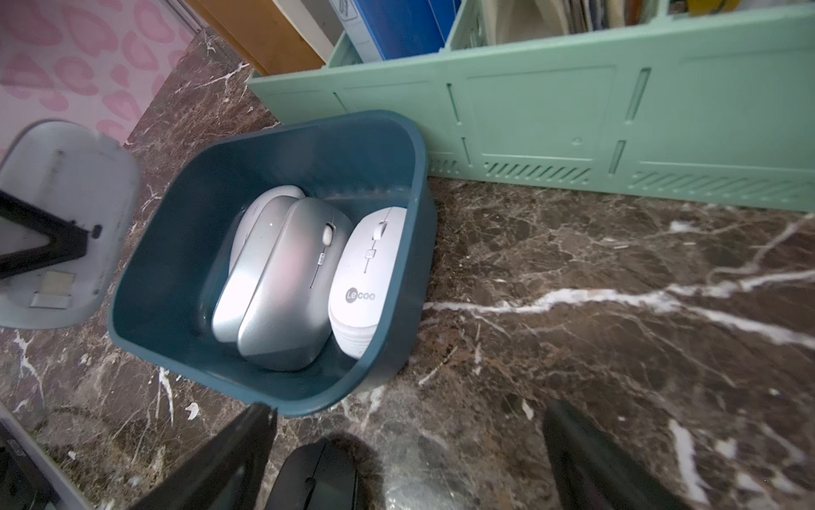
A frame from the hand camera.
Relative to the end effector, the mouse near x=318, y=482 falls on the left.
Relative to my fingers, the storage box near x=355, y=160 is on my left.
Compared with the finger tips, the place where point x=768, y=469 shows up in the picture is lower.
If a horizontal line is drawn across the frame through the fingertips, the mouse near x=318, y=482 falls below it.
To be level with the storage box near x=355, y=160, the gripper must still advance 161 millimeters.
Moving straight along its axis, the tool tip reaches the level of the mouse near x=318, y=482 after 23 millimeters.
